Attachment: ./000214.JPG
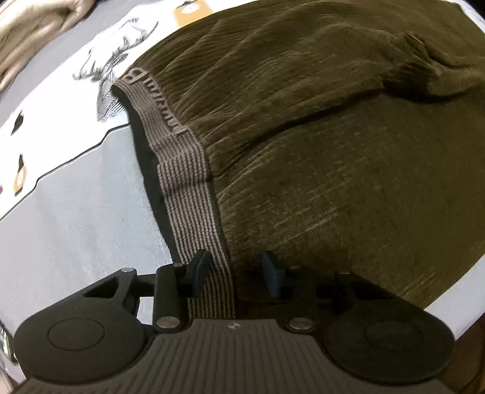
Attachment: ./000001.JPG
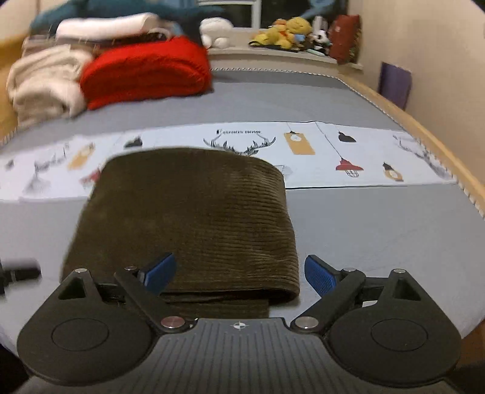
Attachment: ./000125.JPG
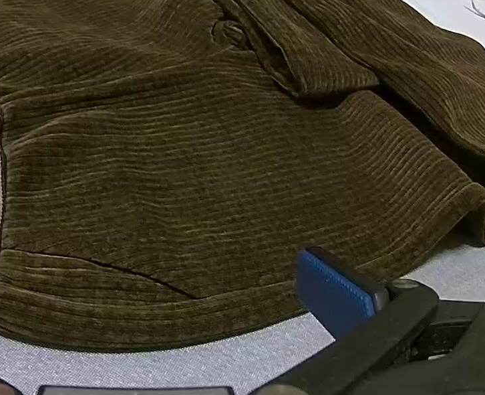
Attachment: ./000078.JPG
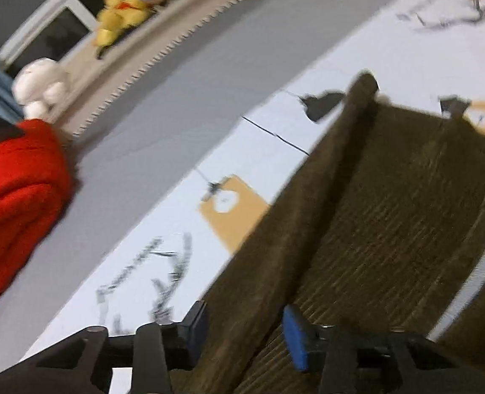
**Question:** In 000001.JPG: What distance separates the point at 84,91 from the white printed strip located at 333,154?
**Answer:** About 40.5 in apart.

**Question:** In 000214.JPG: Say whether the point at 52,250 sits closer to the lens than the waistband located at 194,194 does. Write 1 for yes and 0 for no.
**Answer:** 0

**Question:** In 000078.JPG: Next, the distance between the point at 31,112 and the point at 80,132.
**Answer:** About 9.1 in.

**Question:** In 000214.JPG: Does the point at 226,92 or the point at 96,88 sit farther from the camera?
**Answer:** The point at 96,88 is more distant.

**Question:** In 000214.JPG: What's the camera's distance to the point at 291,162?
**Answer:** Its depth is about 6.3 in.

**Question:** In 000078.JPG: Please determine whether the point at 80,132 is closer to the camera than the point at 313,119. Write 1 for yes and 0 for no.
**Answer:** 0

